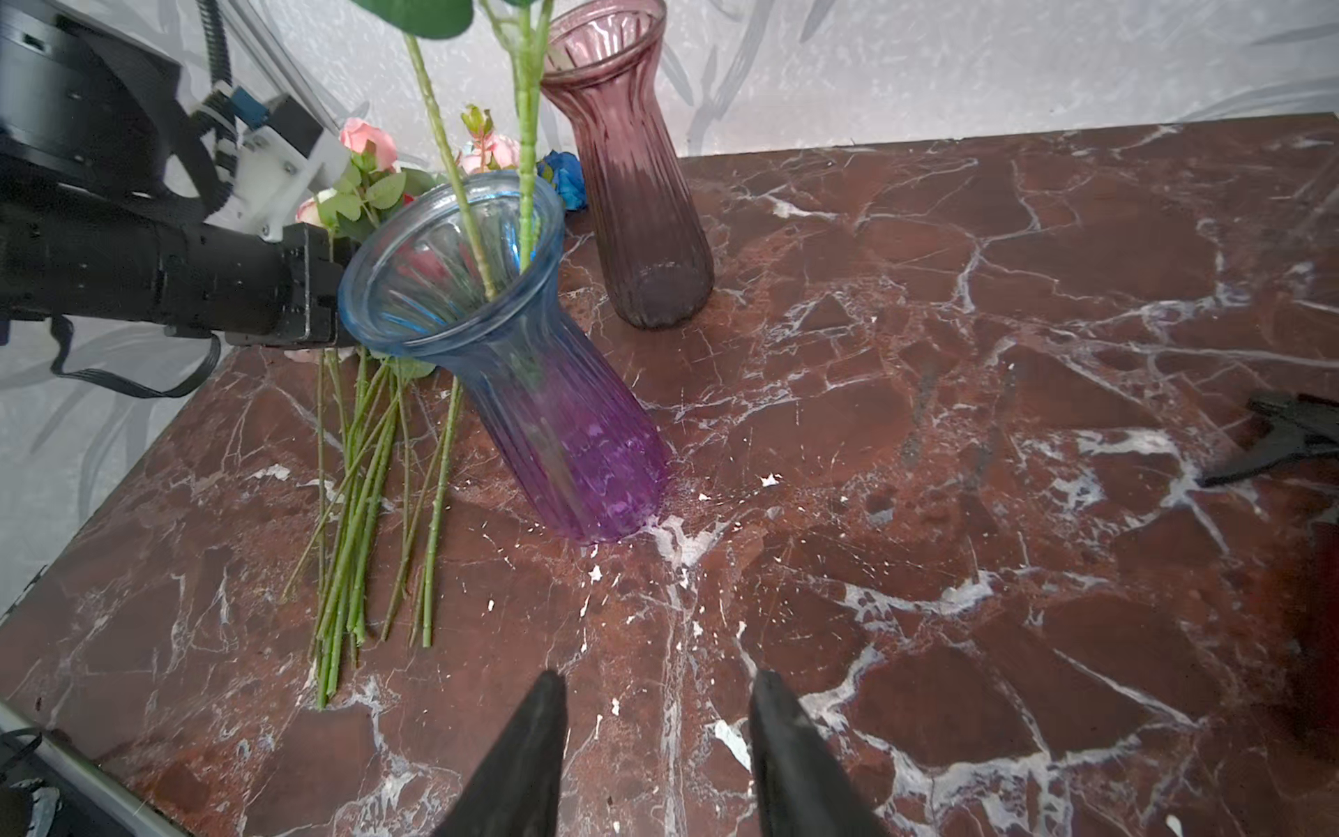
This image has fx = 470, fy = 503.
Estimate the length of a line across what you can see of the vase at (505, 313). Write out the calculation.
Real size ≈ 22.7 cm
Edge pixels: (401, 210), (667, 474)
Size in the image = √((667 − 401)² + (474 − 210)²) = 375 px
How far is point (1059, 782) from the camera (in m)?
0.23
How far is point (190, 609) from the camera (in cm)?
41.8
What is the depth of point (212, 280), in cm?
26.2
